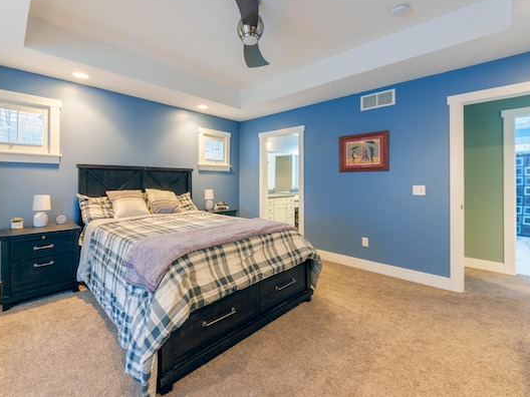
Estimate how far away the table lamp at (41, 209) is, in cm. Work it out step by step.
Endpoints: (41, 194), (41, 227)
Physical span ≈ 37.2 cm
Apparent span = 227 − 194 = 33 px
Focal length ≈ 260 px
Distance = focal length × physical span ÷ apparent span = 260 × 37.2 ÷ 33 = 293.1 cm
